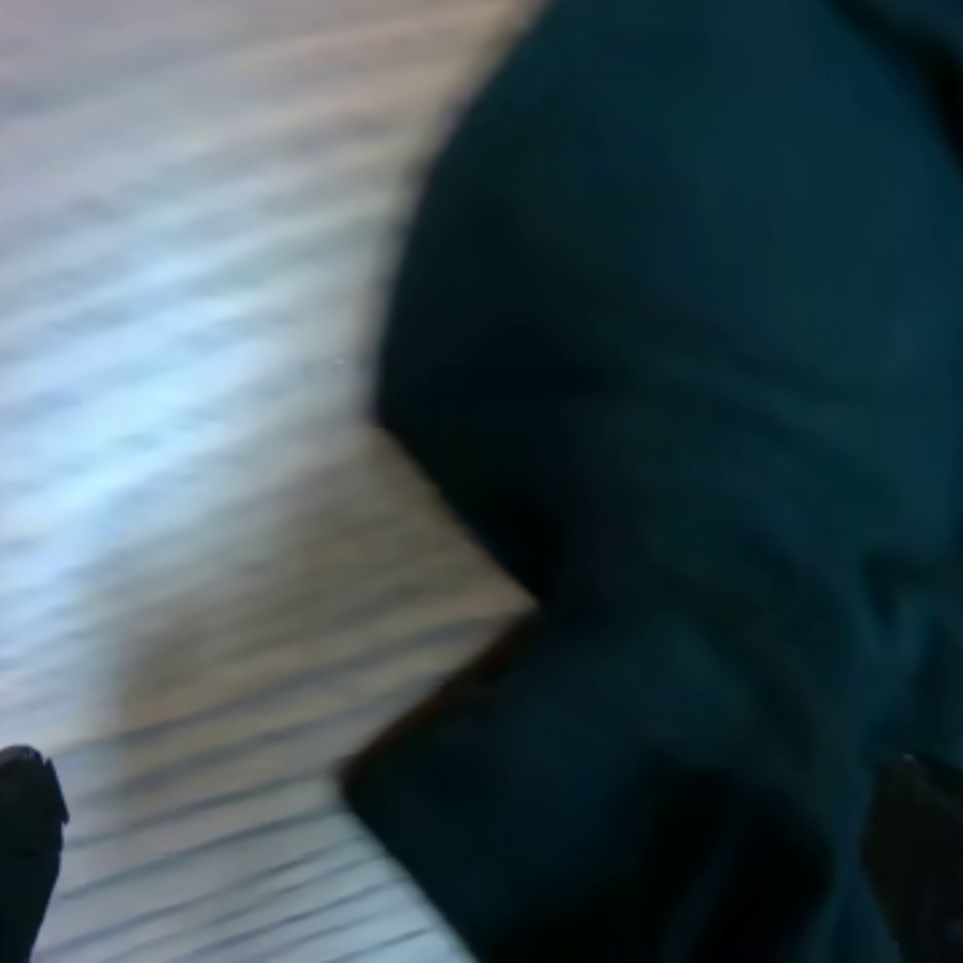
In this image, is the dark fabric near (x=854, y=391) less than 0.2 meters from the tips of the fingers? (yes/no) yes
